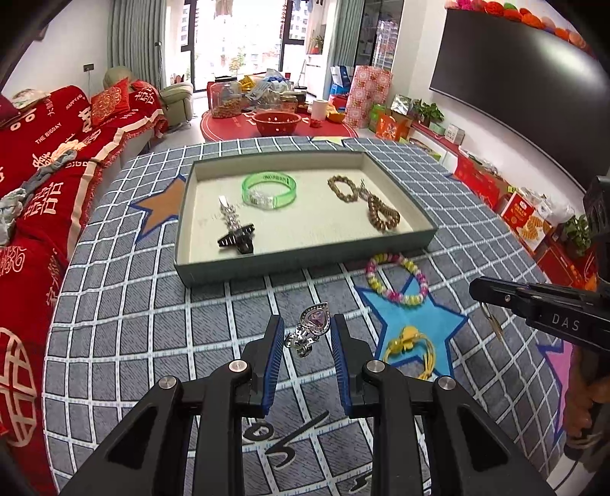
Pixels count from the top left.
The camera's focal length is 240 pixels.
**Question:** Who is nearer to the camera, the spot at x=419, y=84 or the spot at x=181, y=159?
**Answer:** the spot at x=181, y=159

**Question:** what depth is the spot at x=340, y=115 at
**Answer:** ~96.1 cm

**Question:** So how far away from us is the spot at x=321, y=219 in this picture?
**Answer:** ~28.6 cm

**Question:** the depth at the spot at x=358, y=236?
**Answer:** ~27.4 cm

